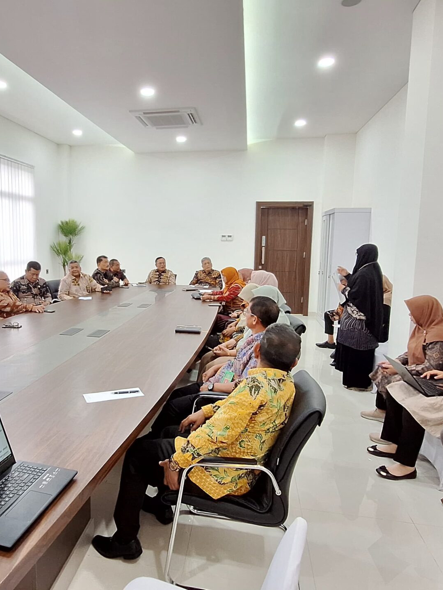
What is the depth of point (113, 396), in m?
1.972
